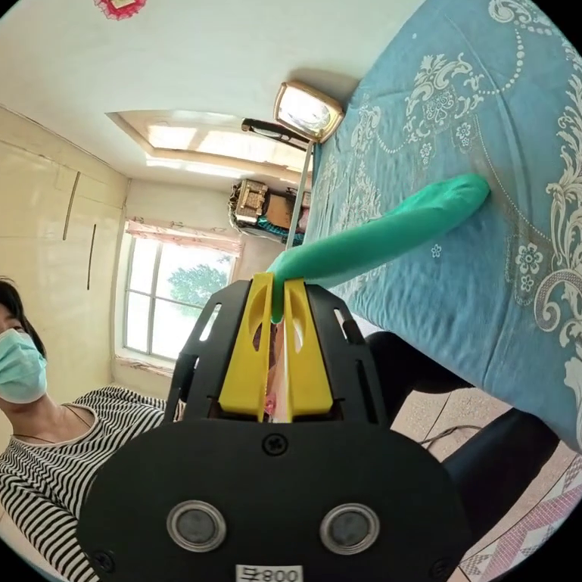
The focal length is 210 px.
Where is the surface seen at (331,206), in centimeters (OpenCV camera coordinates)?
(21.7, -44.5, 106.1)

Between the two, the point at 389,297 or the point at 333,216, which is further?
the point at 333,216

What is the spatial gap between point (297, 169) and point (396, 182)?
2.245 meters

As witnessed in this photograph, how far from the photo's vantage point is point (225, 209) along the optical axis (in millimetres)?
3526

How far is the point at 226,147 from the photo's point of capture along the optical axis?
206.8 cm

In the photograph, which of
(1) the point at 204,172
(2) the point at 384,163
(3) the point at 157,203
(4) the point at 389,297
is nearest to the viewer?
(4) the point at 389,297

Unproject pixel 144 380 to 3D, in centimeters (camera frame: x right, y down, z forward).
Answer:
(-329.6, 208.8, 390.5)

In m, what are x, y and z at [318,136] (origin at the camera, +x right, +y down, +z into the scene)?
(0.213, -1.098, 1.278)

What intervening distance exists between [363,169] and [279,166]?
2113 millimetres

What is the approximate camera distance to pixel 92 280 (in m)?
2.869

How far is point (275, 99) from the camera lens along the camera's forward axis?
106.6 cm

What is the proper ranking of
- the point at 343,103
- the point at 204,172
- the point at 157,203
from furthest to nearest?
the point at 157,203
the point at 204,172
the point at 343,103

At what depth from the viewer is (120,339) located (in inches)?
157.28

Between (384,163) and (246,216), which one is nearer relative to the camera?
(384,163)

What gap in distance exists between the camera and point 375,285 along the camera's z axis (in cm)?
56.1

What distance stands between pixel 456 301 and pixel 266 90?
1.520 meters

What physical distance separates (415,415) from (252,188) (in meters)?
3.072

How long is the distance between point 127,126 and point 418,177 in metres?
2.750

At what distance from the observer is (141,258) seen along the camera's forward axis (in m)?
3.811

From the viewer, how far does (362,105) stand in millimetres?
750

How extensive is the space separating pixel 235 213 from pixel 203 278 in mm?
1724

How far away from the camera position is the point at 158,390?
3.956 meters
